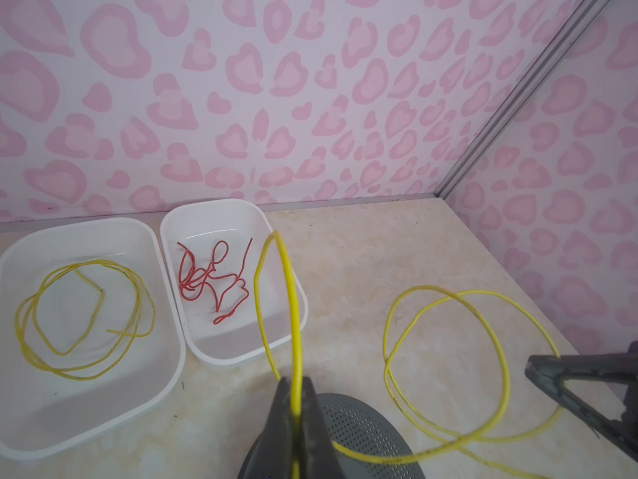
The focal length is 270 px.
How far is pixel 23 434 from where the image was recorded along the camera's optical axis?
209 millimetres

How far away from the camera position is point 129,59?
31.4cm

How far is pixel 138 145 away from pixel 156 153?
2.7 cm

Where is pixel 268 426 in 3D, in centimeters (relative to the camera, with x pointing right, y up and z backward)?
(-1.4, -4.6, -7.0)

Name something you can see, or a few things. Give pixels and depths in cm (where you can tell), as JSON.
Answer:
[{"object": "tangled red wire", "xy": [206, 274]}, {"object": "yellow cable", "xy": [296, 315]}, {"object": "grey spool", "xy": [363, 431], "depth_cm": 30.0}, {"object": "corner tray", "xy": [65, 398], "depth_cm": 26.8}]

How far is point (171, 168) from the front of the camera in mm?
437

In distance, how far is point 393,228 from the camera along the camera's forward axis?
2.163ft

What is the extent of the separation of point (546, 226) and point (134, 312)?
0.853 meters

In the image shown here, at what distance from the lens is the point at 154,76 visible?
33.8cm

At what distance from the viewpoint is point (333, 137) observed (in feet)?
1.785

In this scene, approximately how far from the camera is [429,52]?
1.647 feet

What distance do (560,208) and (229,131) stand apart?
727mm

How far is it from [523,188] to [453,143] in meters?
0.193

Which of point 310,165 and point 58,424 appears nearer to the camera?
point 58,424

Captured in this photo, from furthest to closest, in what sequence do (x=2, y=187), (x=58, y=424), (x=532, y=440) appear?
1. (x=532, y=440)
2. (x=2, y=187)
3. (x=58, y=424)

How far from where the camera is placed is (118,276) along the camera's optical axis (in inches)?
14.30

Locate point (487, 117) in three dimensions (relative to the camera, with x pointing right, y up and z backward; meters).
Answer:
(0.410, 0.281, -0.704)

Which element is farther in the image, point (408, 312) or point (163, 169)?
point (408, 312)
